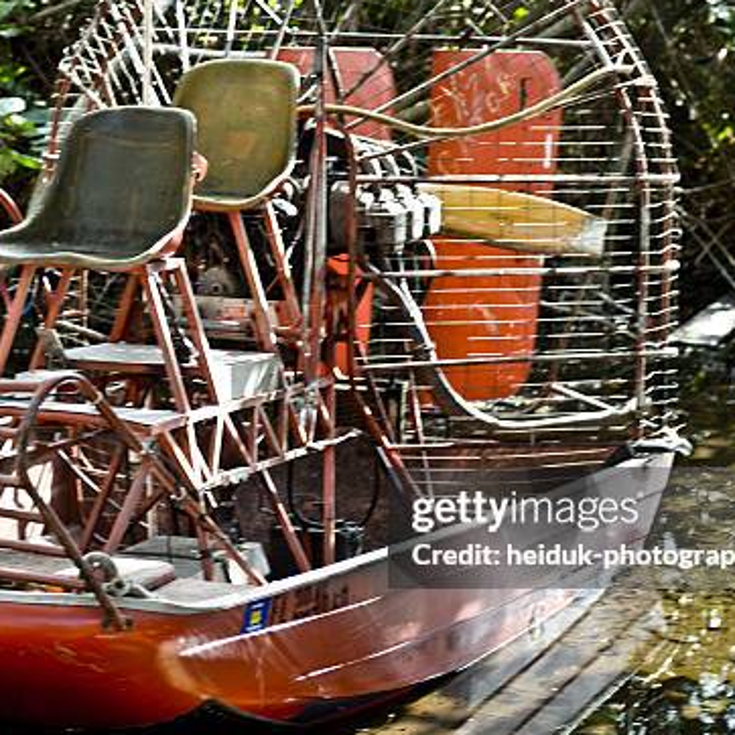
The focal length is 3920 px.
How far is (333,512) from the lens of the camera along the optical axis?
44.1 ft

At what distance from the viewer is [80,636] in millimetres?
10293

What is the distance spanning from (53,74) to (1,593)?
15.0 metres

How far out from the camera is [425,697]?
13.7 meters

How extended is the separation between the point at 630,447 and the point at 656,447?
17 centimetres

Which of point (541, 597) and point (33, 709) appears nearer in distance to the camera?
point (33, 709)

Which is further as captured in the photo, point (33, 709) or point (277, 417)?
point (277, 417)

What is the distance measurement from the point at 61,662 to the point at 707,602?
19.7 ft

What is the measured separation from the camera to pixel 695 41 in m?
27.3

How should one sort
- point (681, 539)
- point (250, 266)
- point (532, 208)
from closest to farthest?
1. point (250, 266)
2. point (532, 208)
3. point (681, 539)

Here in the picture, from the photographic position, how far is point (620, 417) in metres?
15.2

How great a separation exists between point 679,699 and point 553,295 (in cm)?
1214

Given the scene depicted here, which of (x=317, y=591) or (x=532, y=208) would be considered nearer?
(x=317, y=591)

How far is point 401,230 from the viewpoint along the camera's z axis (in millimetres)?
13308

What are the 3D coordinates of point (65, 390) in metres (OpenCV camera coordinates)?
(-0.99, 0.08, 12.84)

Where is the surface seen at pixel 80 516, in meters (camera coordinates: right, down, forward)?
(-0.99, 0.52, 13.51)

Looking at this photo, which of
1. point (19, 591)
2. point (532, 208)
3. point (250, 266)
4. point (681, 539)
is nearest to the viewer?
point (19, 591)

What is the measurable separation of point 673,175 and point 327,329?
7.74 feet

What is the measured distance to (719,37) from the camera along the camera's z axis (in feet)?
88.8

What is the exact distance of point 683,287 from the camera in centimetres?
2896

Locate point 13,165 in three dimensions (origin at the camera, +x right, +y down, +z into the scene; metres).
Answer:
(-1.85, -1.05, 20.41)

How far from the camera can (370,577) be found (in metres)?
12.4

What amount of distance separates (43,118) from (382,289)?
707 cm
